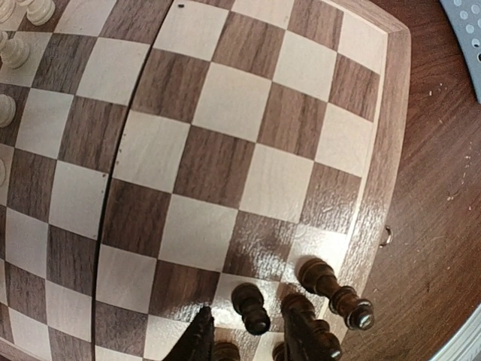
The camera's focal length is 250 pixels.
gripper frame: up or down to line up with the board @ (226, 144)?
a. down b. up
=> b
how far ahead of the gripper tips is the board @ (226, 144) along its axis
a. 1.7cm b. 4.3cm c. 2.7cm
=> b
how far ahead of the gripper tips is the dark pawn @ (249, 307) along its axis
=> 0.7cm
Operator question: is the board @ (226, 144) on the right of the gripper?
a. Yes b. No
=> b
